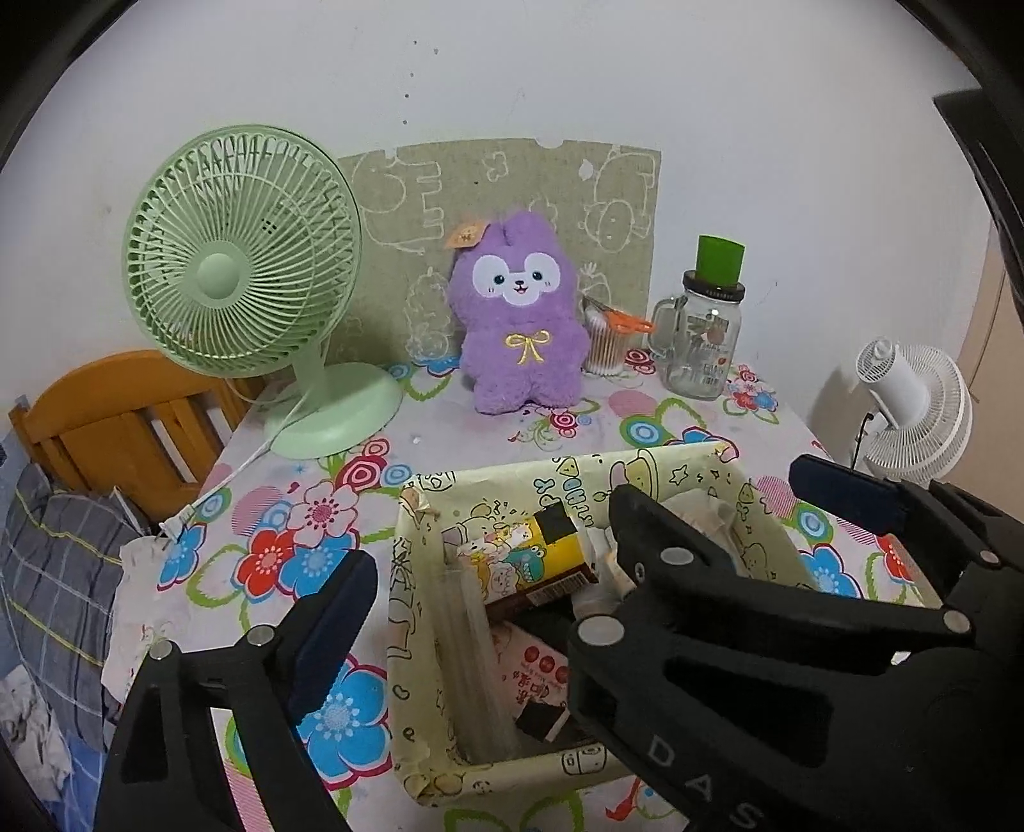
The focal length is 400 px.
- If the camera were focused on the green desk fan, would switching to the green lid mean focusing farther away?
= yes
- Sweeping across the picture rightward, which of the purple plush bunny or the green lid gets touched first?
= the purple plush bunny
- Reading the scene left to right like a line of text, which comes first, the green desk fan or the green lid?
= the green desk fan
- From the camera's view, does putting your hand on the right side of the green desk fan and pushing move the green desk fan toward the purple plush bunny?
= no
